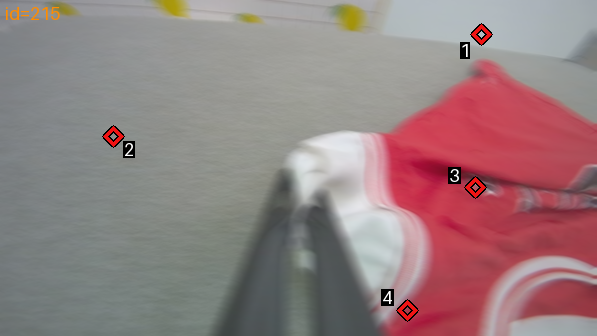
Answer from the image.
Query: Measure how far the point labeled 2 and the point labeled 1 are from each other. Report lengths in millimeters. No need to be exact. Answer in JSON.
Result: {"answer_mm": 1441}
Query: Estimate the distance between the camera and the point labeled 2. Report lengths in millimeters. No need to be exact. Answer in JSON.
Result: {"answer_mm": 195}
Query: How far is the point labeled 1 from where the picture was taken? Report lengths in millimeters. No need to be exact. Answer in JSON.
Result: {"answer_mm": 1101}
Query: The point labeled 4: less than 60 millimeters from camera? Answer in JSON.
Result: {"answer": false}
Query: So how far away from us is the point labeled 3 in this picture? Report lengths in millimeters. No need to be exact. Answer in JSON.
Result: {"answer_mm": 205}
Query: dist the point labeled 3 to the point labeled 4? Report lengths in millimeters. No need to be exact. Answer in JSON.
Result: {"answer_mm": 118}
